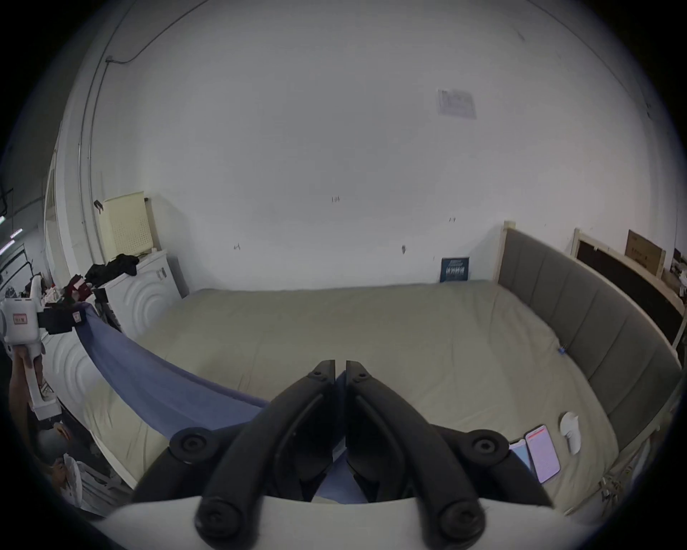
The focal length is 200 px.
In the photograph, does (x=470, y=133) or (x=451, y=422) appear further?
(x=470, y=133)

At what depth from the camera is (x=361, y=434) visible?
0.072 metres

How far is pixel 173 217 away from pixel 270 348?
124.0 cm

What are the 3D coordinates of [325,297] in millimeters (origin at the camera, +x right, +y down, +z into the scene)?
(-91, 109, 1009)

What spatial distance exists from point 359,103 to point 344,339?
1072mm

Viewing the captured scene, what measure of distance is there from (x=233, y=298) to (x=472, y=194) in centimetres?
144.8

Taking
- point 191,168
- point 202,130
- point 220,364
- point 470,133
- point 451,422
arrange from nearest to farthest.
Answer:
point 451,422, point 220,364, point 470,133, point 202,130, point 191,168

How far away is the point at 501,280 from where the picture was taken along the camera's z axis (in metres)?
0.901

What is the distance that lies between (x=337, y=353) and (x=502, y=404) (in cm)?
54.4

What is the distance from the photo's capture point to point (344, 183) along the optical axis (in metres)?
0.938

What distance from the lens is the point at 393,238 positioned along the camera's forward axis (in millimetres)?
1029

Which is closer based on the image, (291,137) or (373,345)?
(373,345)

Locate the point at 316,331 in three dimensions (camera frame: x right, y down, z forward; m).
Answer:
(-0.105, 0.220, 0.772)

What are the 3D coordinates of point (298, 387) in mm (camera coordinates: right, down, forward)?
(-20, 49, 79)

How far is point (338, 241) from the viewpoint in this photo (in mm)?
1064

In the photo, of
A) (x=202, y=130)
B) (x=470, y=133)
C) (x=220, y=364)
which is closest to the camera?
(x=220, y=364)

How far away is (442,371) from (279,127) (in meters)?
1.263

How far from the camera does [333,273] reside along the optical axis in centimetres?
114.0

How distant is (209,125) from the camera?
2.688ft

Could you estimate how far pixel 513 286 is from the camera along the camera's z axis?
79.0 cm

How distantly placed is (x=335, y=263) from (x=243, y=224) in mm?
584

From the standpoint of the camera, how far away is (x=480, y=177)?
832 mm

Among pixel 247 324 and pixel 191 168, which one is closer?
pixel 247 324
